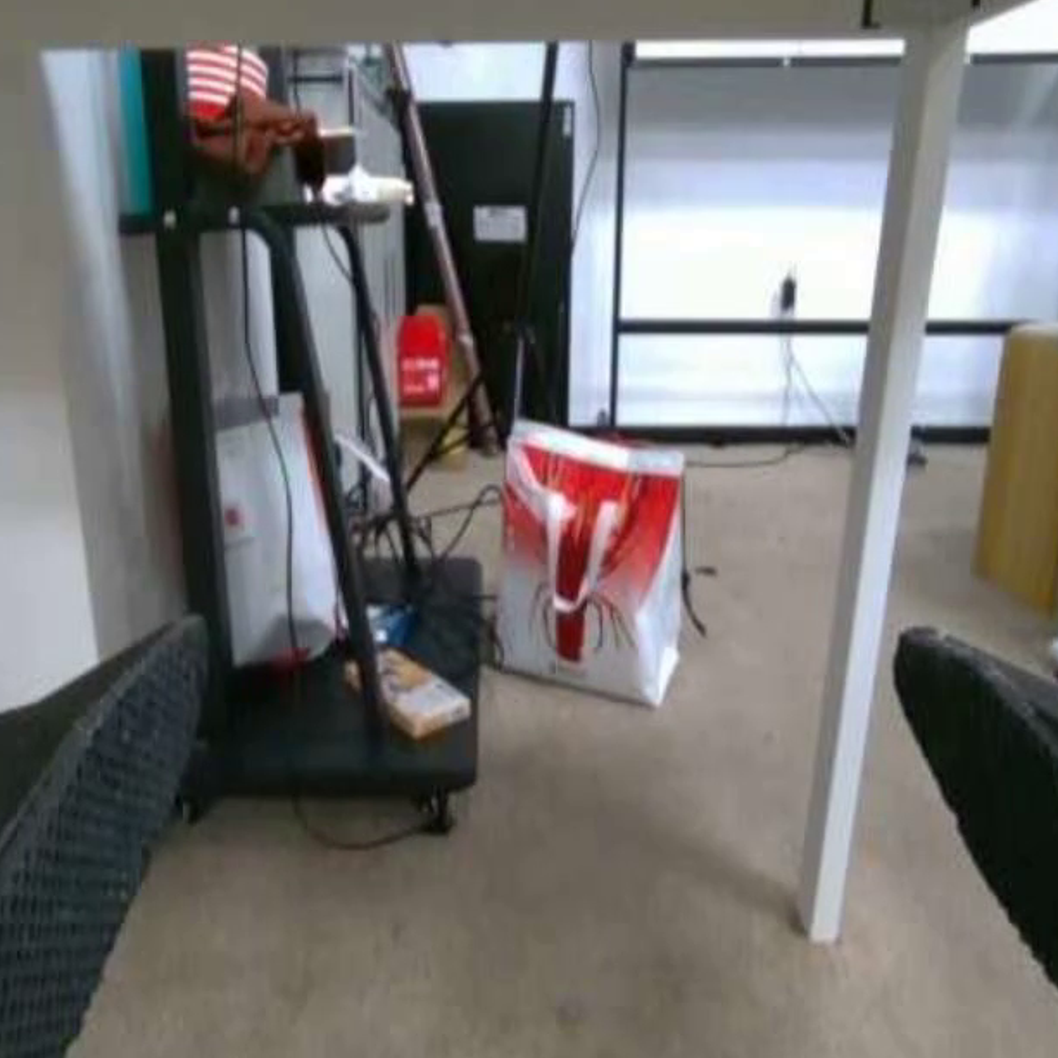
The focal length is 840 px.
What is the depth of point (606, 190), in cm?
273.4
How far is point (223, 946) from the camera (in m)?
0.907
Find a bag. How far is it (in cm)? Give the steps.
Position in the image: (591, 508)
Opposite edges: (502, 558), (680, 568)
Span in the image = √((680 − 502)² + (568 − 558)²) = 178 px
True span ≈ 28.7 cm
Depth = focal length × true span ÷ span in the image = 840 × 28.7 ÷ 178 = 135.4 cm
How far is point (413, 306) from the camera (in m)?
2.860
